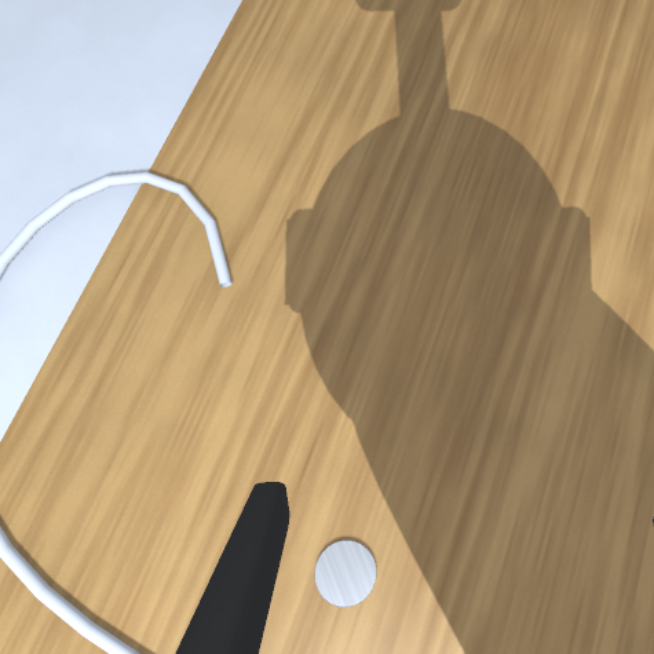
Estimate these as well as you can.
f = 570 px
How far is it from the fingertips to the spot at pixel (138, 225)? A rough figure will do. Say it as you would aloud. two hundred five millimetres
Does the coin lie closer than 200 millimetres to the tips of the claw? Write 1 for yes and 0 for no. 1
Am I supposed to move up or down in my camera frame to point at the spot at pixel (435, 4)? up
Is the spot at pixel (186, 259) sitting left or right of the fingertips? left
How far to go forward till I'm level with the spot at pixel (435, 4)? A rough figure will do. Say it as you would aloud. two hundred fifty-one millimetres
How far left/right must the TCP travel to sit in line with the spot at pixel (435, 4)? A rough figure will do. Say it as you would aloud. left three millimetres
